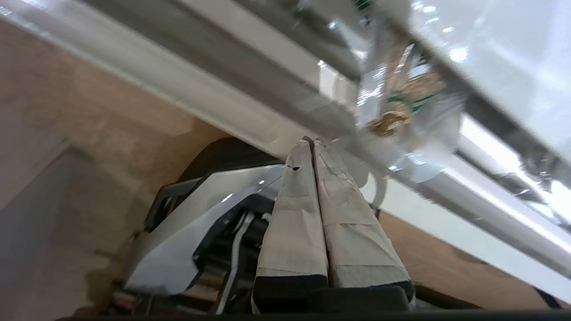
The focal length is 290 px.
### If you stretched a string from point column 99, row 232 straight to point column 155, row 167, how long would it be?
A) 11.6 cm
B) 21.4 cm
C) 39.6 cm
C

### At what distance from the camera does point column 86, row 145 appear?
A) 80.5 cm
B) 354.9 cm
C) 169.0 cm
A

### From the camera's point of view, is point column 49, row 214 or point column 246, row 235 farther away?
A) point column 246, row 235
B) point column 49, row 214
B

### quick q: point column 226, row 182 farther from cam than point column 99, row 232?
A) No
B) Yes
A

